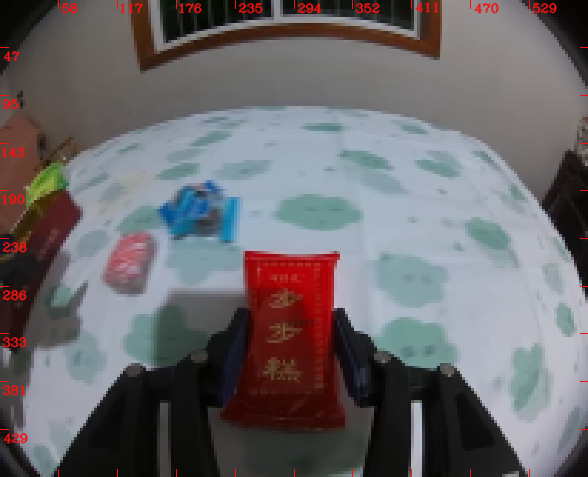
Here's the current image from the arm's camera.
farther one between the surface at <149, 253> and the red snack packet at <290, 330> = the surface at <149, 253>
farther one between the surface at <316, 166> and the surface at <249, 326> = the surface at <316, 166>
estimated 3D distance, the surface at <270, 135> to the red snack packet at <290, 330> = 28.8 centimeters
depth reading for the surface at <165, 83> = 87.1 centimeters
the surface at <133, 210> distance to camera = 20.8 centimeters
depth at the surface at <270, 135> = 31.0 centimeters
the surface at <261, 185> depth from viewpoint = 21.9 centimeters
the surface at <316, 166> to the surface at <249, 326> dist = 19.1 centimeters
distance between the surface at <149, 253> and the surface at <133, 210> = 9.5 centimeters
